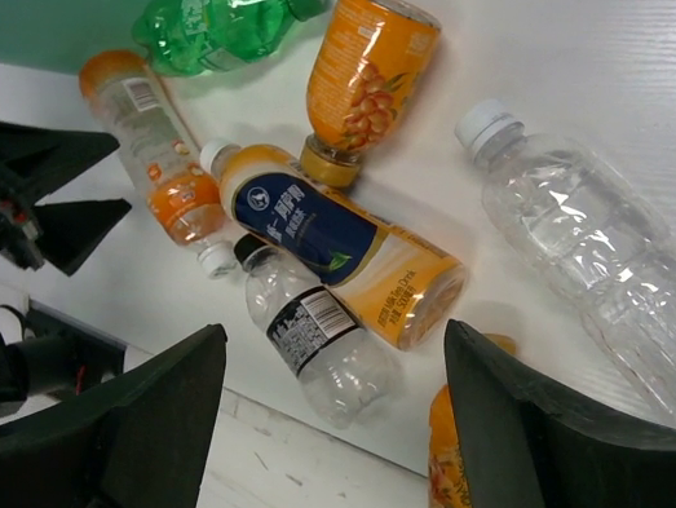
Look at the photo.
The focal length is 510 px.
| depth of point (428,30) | 28.8cm |
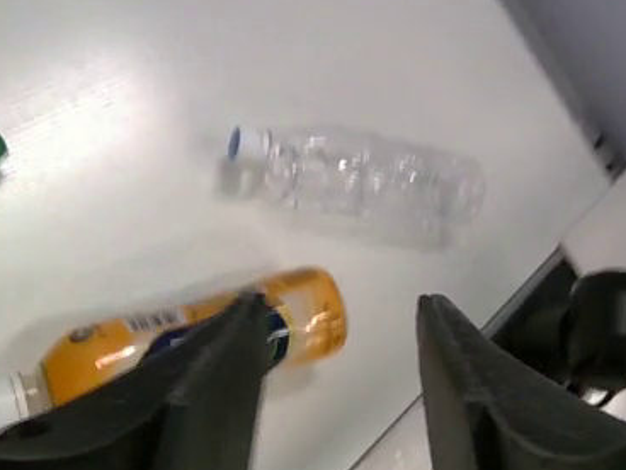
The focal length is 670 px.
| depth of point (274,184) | 51.9cm |
